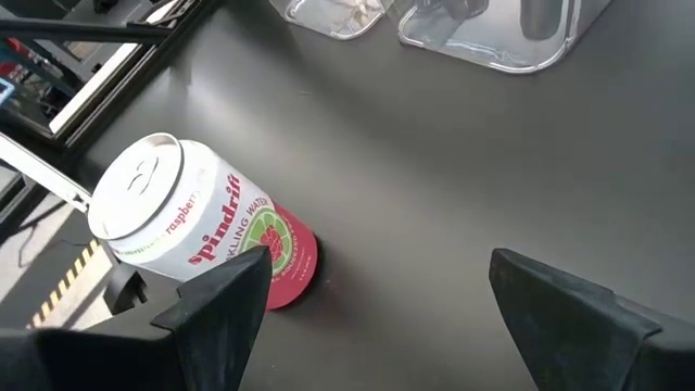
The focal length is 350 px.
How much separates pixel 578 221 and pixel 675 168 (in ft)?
0.177

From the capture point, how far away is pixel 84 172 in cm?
46.4

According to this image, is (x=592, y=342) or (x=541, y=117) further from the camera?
(x=541, y=117)

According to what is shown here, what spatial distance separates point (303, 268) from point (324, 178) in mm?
83

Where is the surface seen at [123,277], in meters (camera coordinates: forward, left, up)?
(0.324, 0.208, -0.073)

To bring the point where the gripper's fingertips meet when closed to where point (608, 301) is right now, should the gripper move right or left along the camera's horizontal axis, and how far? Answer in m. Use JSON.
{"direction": "right", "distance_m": 0.042}

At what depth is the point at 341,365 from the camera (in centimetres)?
21.0

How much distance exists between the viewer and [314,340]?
224 mm

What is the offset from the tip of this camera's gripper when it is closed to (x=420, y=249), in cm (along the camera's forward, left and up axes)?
(11.2, -3.5, -1.3)

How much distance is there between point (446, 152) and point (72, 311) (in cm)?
38.2

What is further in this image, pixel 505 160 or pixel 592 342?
pixel 505 160

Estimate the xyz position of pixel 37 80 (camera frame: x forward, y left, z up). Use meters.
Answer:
(1.939, 1.727, 0.654)

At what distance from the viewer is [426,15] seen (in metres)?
0.314

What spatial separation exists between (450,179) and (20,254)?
53.7 centimetres

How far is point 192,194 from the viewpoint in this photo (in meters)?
0.154

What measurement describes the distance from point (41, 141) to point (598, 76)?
598 millimetres

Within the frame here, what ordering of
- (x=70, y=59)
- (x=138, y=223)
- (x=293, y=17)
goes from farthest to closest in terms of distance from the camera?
(x=70, y=59)
(x=293, y=17)
(x=138, y=223)

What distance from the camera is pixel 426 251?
21.9 centimetres

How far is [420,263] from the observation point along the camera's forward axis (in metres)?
0.217

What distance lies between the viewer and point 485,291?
0.194 meters

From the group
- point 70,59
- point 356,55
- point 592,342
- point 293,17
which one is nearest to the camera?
point 592,342

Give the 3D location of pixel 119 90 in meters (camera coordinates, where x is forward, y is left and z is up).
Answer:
(0.494, 0.323, 0.152)

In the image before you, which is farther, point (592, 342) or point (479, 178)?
point (479, 178)

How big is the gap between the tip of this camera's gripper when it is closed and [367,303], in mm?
121

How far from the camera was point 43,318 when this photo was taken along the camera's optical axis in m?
0.359

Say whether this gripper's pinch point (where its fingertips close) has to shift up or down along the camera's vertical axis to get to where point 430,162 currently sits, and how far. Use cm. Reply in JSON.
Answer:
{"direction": "up", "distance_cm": 4.4}

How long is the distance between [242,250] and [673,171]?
0.226 m
